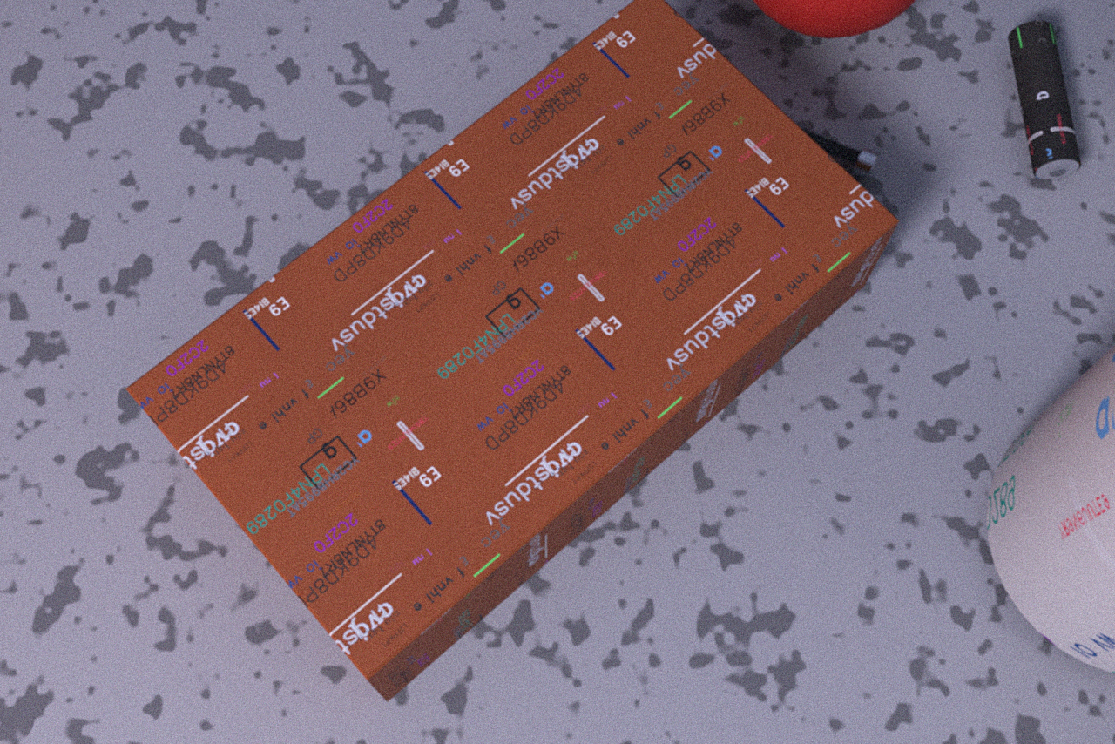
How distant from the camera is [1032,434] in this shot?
37.5 cm

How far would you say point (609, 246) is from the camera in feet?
1.250

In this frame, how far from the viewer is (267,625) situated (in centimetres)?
39.3

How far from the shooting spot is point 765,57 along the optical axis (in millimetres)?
456

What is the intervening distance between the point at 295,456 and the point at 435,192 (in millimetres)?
83

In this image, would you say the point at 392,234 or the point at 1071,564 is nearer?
the point at 1071,564

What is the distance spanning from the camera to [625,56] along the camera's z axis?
401 millimetres

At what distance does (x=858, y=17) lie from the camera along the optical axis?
0.425 m

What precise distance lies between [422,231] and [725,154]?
8.7cm

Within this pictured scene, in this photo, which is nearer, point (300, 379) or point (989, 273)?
point (300, 379)

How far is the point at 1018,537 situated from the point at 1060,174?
0.127m

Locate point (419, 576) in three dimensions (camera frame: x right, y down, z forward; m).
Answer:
(-0.035, 0.051, 0.350)

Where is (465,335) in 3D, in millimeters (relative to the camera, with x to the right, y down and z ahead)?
(-24, -10, 372)

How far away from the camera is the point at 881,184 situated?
0.441 meters

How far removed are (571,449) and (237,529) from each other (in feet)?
0.352

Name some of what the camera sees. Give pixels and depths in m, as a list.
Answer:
- battery (1044, 100): 0.436 m

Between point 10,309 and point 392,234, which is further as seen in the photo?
point 10,309

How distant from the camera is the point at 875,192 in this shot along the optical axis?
440 mm
